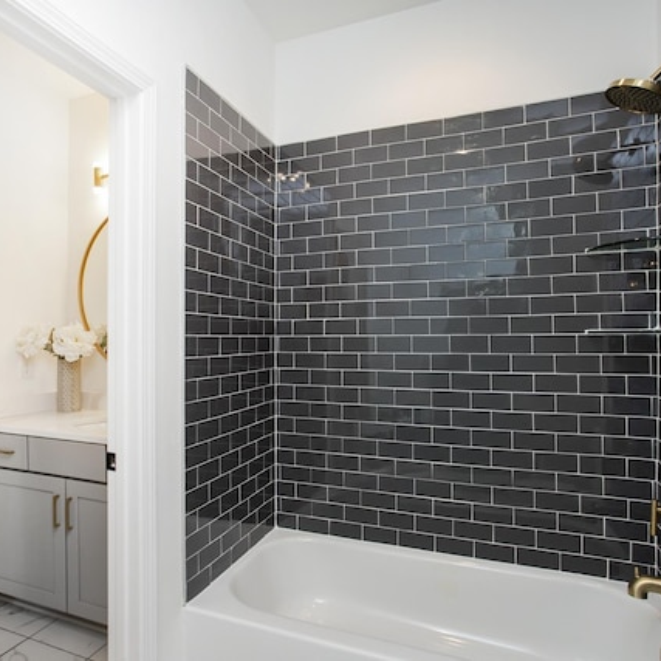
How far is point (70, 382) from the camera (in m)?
2.932
